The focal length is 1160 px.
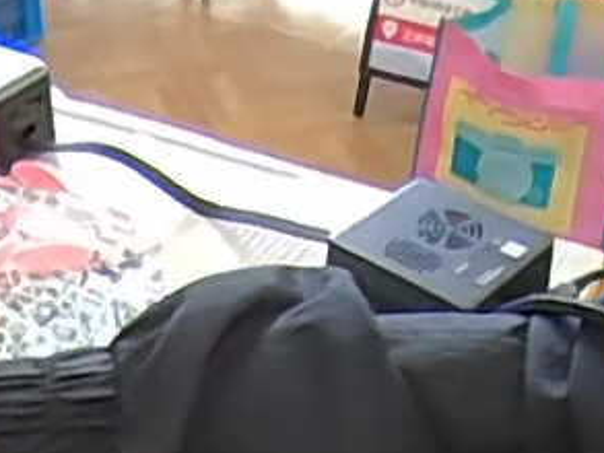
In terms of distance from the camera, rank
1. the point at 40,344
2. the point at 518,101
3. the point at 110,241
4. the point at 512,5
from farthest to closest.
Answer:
the point at 512,5
the point at 518,101
the point at 110,241
the point at 40,344

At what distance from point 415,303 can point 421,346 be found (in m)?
0.170

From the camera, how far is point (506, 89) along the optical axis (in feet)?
5.480

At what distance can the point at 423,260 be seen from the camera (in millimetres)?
499

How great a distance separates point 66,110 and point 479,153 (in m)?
1.181

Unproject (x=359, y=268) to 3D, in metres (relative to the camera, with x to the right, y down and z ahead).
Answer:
(0.025, 0.018, 0.502)

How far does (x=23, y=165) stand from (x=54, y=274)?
104mm

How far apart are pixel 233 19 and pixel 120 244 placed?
2.112 metres

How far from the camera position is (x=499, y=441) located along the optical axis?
301 mm

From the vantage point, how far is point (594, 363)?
298 millimetres

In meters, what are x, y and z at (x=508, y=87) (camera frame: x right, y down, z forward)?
(0.296, -0.199, 1.665)

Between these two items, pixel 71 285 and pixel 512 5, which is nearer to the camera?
pixel 71 285

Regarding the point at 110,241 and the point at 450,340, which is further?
the point at 110,241

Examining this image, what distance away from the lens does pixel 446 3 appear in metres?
2.043

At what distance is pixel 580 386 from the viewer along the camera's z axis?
0.299m

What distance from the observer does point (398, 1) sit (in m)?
2.076

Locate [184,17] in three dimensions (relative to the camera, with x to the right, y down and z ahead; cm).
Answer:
(-25.2, -44.9, 253.2)

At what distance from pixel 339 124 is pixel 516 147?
507 millimetres

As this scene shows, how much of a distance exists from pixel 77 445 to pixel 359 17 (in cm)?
227.3

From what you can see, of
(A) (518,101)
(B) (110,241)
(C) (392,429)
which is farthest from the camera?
(A) (518,101)

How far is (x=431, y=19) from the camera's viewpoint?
2.067 metres

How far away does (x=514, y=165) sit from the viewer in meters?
1.766

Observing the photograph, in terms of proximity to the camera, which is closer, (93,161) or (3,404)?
(3,404)
